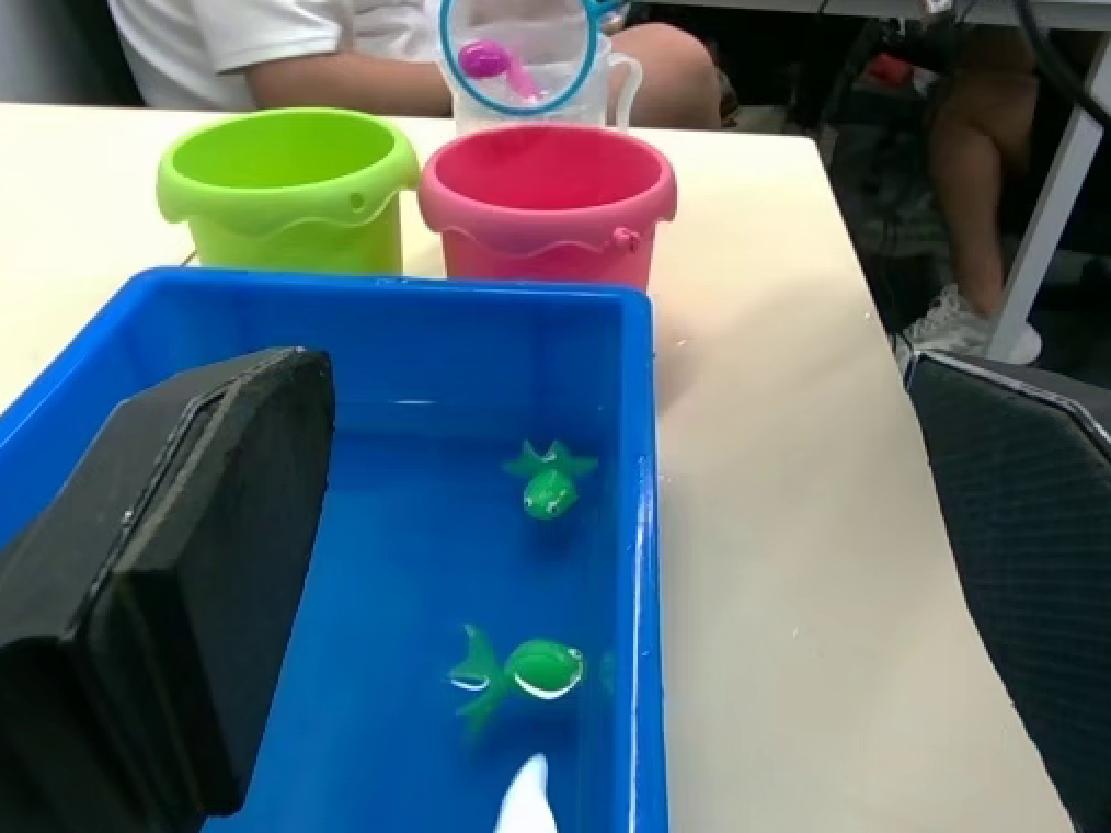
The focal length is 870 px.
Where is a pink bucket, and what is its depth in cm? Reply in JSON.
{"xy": [590, 220], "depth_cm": 34.0}
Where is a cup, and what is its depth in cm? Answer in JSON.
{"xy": [268, 158], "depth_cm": 43.8}
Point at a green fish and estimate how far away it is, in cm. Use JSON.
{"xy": [542, 669], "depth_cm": 24.8}
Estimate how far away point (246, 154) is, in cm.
43.1
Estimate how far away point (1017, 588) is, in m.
0.077
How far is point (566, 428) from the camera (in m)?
0.339
